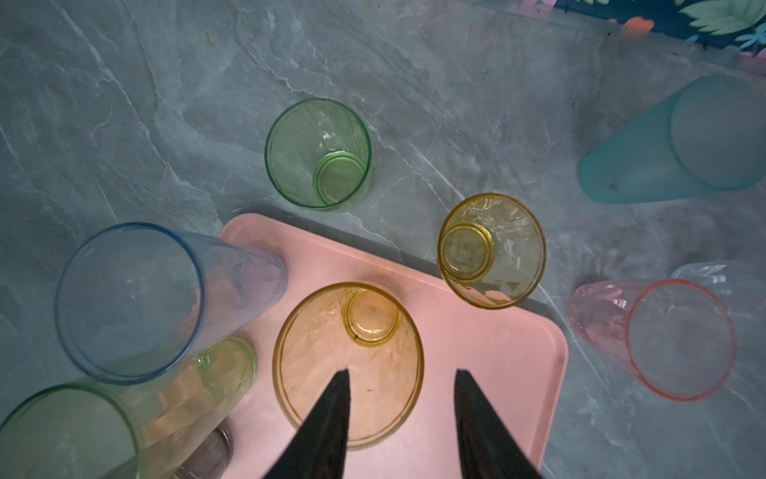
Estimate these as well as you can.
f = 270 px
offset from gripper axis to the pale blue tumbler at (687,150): right 20.7 cm / up 5.0 cm
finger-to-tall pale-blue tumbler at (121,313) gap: 17.2 cm
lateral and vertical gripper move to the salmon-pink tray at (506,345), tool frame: right 11.6 cm / down 14.3 cm
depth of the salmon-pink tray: 28.6 cm
